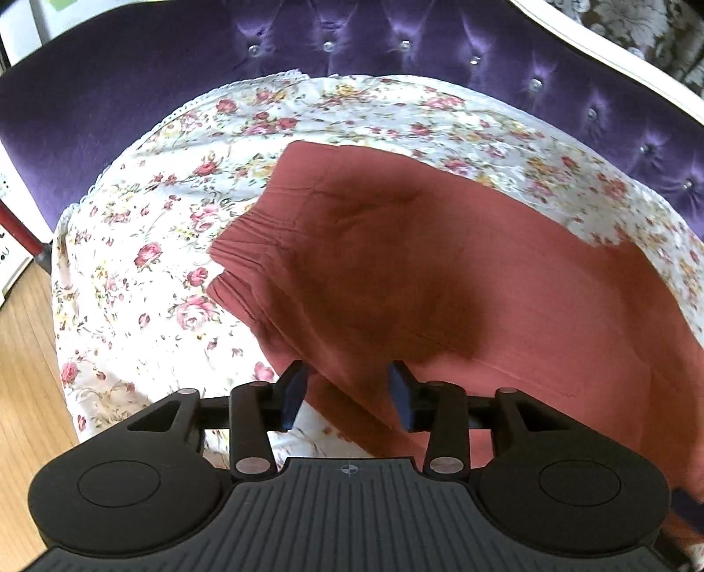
Find the distance between the gathered waistband @ (247, 246) and the purple tufted sofa @ (396, 48).
Roughly 39.5 cm.
Find the distance between the floral sheet @ (145, 273) and the camera.
Roughly 21.9 cm.
Depth-wise, how much farther is the purple tufted sofa @ (396, 48) than the gathered waistband @ (247, 246)?
Roughly 17.7 cm.
Let me check the distance from the floral sheet @ (145, 273) to the surface at (236, 398).
Roughly 18.7 cm.
Estimate depth: the surface at (177, 210).
Roughly 24.1 cm.
